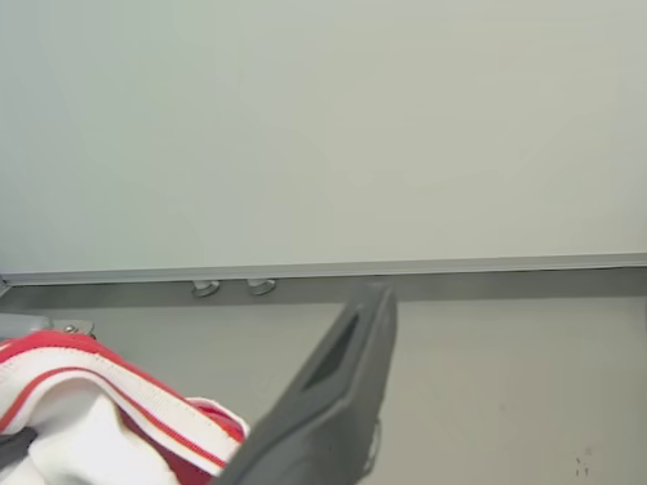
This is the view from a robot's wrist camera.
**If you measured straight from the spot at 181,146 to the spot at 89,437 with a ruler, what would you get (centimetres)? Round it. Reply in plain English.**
Approximately 58 centimeters.

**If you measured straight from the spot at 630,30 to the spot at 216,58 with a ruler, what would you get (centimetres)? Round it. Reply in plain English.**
Approximately 43 centimeters.

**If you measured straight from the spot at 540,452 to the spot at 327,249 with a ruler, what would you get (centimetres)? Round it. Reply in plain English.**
Approximately 37 centimeters.

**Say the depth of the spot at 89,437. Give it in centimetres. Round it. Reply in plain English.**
The camera is 26 centimeters from the spot at 89,437.

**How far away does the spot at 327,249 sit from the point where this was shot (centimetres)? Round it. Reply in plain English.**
Depth: 82 centimeters.

